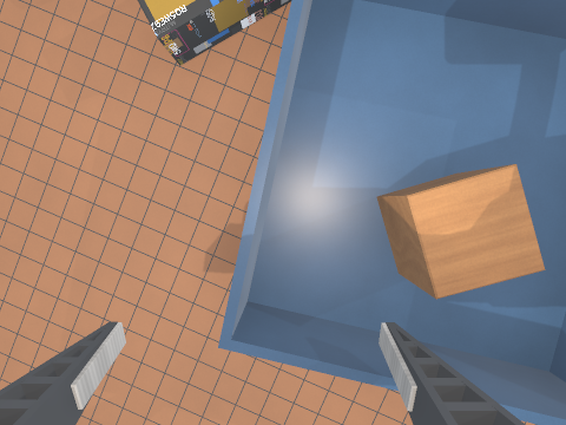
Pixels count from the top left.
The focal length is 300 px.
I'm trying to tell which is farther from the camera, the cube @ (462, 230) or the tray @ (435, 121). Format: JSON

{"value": "tray"}

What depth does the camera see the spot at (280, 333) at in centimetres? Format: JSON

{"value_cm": 13.5}

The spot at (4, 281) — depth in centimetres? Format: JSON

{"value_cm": 17.2}

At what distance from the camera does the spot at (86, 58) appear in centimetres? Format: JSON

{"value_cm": 16.5}

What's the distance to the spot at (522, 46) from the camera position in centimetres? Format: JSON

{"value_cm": 15.6}

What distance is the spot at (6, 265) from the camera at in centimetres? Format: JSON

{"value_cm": 17.2}

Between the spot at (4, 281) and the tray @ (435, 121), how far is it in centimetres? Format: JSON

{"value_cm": 26.2}

